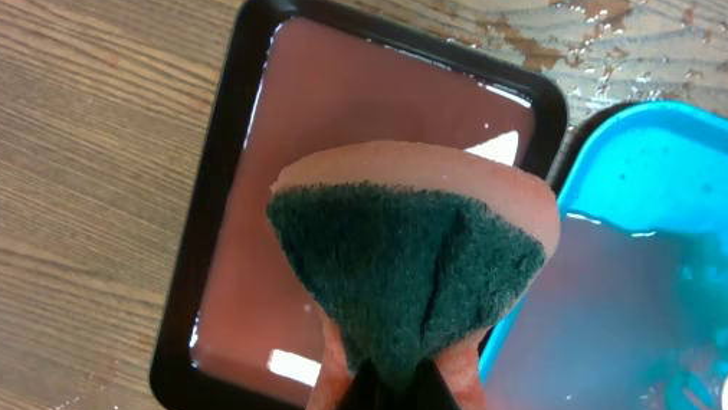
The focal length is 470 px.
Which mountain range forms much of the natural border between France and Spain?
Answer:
The Pyrenees form much of the natural border between France and Spain.
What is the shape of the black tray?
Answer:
Rectangular with rounded corners
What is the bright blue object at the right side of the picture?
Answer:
A plastic container holding liquid
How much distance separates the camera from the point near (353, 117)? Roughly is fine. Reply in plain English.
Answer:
About 29cm from the camera.
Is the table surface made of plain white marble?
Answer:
No, the table surface has a brown wood-grain appearance.
